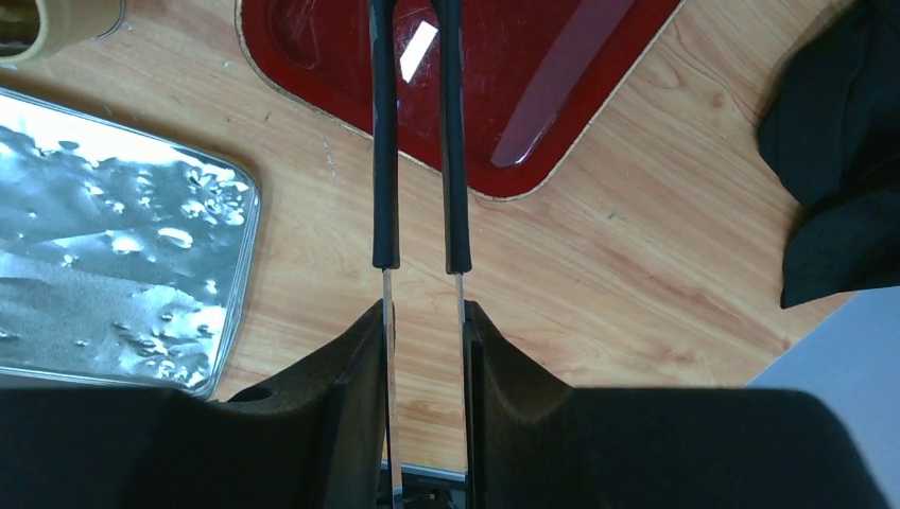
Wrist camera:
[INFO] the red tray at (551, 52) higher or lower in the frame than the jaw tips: Higher.
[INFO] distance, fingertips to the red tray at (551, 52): 159 mm.
